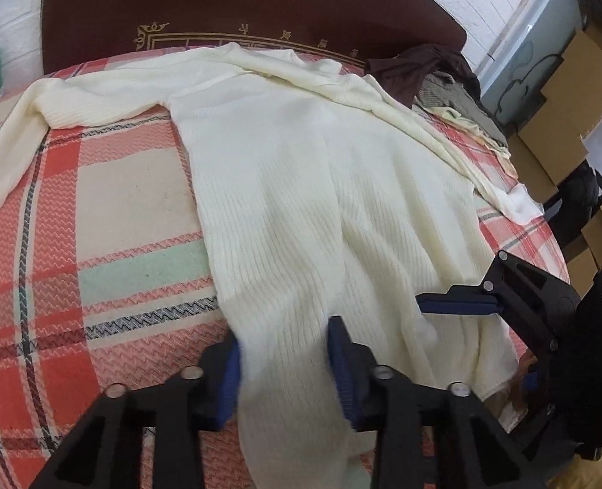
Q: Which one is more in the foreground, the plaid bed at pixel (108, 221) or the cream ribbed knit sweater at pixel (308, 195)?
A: the plaid bed
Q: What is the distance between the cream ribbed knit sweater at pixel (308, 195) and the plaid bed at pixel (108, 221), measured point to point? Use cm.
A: 13.4 cm
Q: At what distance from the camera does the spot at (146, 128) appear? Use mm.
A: 174 mm
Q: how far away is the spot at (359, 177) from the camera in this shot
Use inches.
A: 8.4 in
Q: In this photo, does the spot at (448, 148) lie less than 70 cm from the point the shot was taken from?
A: yes
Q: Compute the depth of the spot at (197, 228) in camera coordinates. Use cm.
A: 14.4 cm
